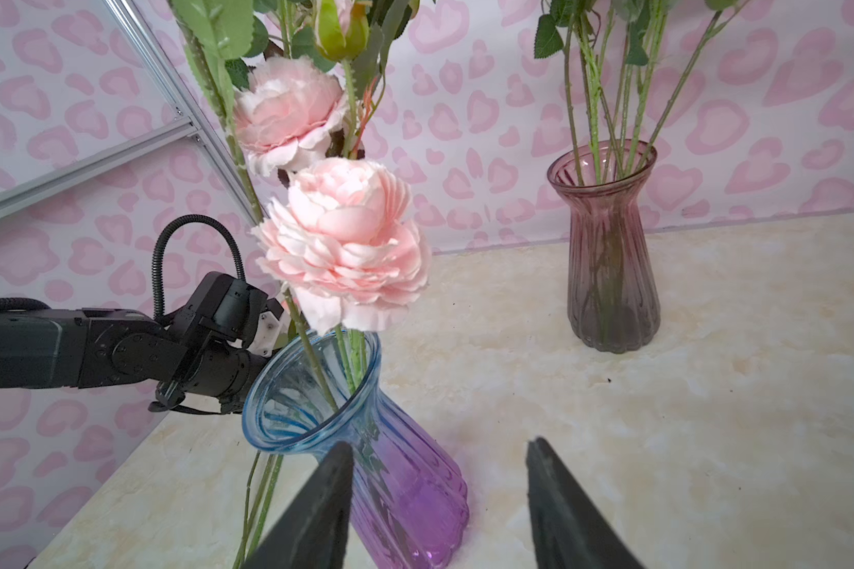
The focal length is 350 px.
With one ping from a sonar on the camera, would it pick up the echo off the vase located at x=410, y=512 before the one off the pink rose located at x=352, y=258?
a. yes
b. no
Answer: b.
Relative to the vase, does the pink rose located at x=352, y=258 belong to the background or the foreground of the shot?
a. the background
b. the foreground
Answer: b.
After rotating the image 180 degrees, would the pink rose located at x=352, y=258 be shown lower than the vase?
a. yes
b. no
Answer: a.
